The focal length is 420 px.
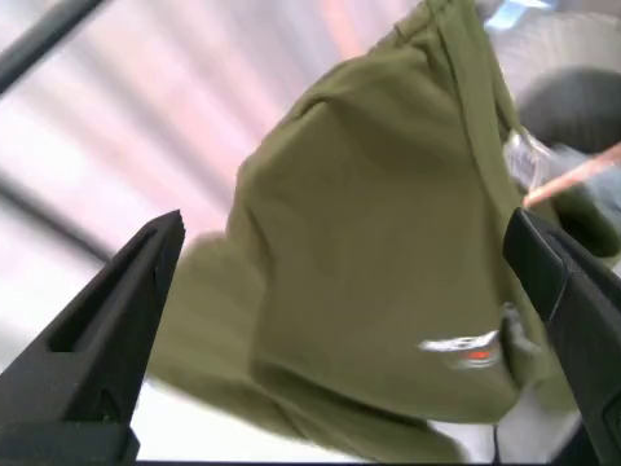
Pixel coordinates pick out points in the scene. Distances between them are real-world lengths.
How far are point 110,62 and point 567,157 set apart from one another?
3.541 ft

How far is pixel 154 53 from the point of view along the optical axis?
3.715 feet

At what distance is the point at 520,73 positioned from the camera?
43.13 inches

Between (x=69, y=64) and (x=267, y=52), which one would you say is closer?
(x=69, y=64)

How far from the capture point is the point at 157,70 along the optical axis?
3.792 feet

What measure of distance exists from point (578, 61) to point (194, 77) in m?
1.046

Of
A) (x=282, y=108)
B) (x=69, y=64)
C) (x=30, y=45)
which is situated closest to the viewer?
(x=30, y=45)

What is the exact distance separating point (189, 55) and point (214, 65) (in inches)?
3.13

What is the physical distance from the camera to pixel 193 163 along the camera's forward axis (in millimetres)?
1334

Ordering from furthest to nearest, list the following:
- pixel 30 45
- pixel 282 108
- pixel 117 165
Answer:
pixel 282 108 → pixel 117 165 → pixel 30 45

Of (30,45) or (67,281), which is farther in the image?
(67,281)

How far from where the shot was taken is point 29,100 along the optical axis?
1.029m

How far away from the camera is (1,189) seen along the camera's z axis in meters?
1.077

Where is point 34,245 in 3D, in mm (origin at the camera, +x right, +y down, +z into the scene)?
(-772, 34, 1167)

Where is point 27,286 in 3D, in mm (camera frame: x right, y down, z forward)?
(-828, 158, 1222)

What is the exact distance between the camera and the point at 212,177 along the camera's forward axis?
1.398m

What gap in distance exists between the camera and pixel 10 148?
1051mm

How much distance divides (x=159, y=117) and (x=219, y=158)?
24.1 cm

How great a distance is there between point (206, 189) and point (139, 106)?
33.8 cm

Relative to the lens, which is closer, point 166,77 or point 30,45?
point 30,45

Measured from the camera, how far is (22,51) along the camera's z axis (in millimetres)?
618

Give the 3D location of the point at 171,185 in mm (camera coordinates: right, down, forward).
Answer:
(-443, -151, 1339)

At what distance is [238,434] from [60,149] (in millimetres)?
1000
